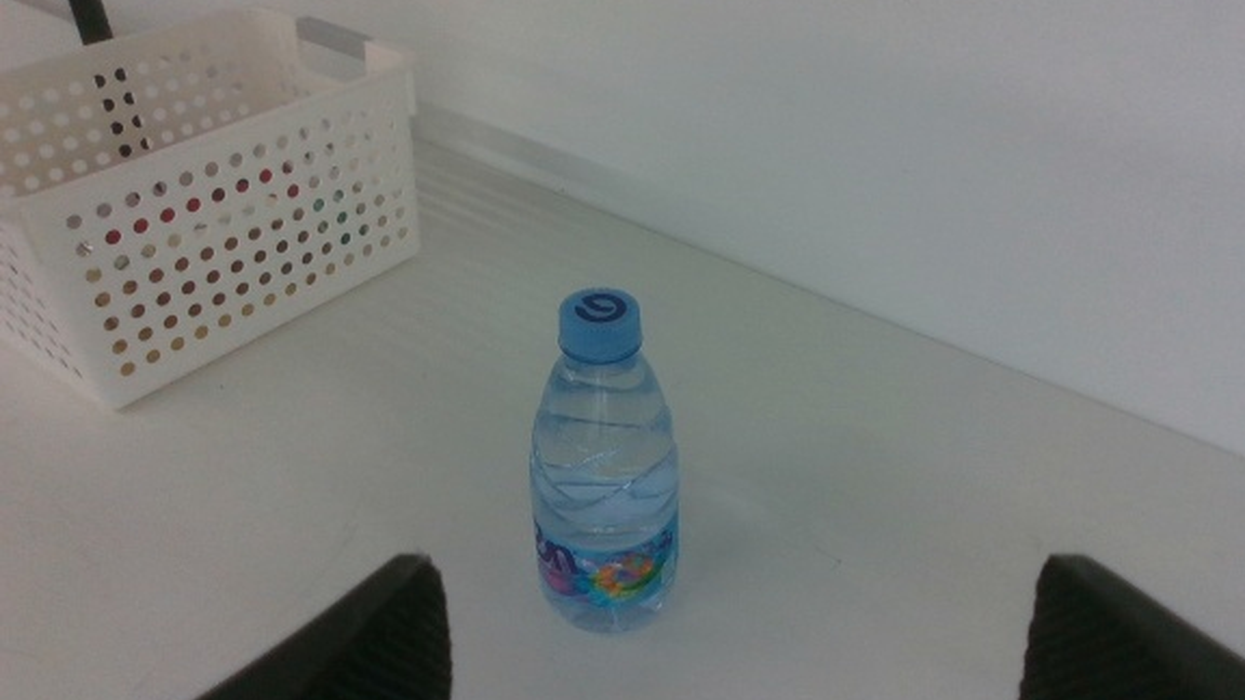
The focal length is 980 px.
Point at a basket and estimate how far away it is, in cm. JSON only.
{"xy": [208, 199], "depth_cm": 55.0}
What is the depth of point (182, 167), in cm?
52.7
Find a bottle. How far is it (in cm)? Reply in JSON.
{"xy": [601, 463], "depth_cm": 38.5}
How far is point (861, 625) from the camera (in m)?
0.46
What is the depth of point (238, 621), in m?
0.46
